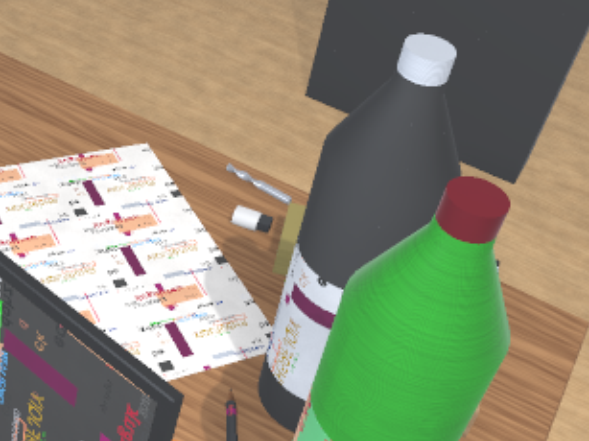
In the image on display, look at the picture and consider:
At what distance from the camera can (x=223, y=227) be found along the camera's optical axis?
0.860 meters

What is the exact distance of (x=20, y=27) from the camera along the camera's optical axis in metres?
2.740

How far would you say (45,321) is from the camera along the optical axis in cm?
47.3

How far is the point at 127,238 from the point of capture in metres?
0.820

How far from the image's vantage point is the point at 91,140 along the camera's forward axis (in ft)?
3.026

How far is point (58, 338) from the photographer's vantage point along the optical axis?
18.56 inches

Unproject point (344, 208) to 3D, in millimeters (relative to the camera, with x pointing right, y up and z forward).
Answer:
(30, 7, 561)

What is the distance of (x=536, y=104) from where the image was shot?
2456 mm

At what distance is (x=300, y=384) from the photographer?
2.163 ft

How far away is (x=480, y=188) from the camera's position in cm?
43.4
